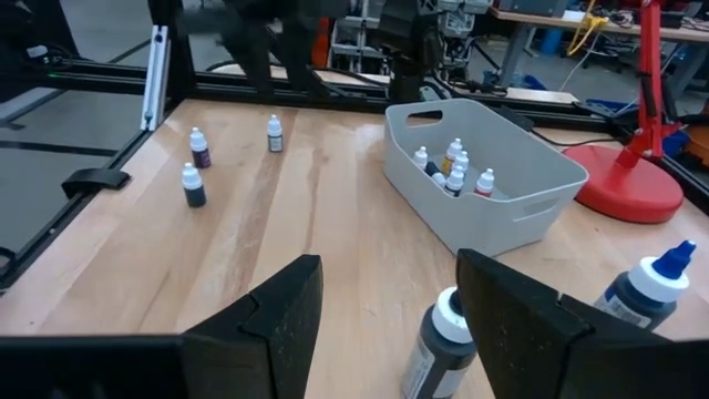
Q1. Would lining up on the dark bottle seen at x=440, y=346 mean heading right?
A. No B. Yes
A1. B

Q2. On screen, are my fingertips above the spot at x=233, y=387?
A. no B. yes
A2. B

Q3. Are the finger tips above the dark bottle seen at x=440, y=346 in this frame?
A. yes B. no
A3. A

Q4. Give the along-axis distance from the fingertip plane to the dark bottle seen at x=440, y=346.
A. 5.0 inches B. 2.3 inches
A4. B

